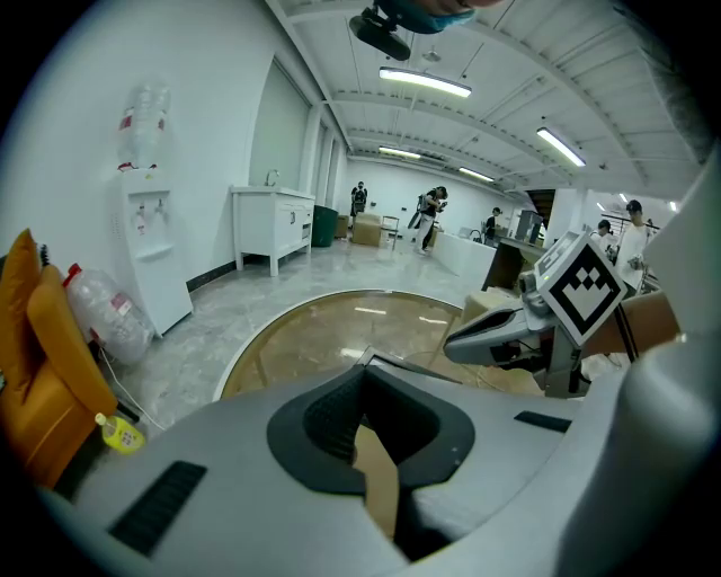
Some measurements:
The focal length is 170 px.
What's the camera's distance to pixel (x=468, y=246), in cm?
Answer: 237.3 cm
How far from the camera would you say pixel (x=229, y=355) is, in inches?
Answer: 25.6 in
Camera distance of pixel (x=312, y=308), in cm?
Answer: 39.4 cm
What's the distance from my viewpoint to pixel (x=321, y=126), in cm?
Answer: 287.2 cm
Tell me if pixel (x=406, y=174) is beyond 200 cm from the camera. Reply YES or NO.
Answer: YES
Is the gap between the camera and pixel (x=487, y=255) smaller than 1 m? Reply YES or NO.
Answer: NO
